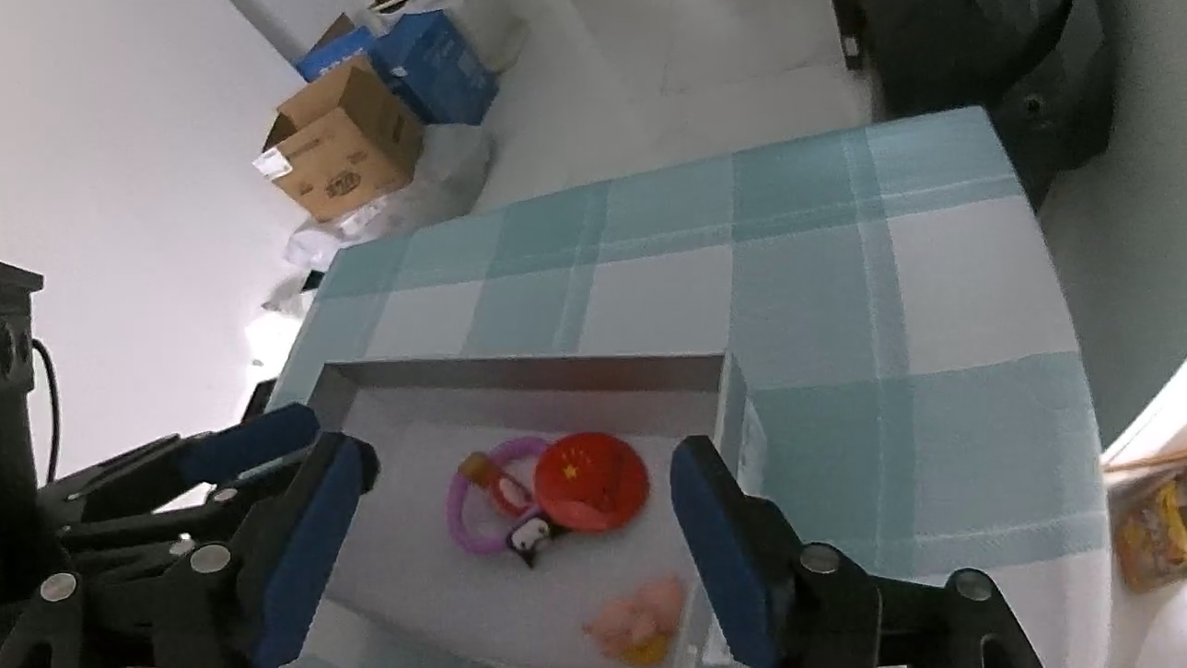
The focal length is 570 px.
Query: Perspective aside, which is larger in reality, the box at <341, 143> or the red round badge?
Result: the box
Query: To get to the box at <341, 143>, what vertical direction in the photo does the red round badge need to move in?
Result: up
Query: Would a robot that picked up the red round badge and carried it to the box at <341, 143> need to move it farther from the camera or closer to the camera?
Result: farther
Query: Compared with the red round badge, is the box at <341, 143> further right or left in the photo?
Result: left
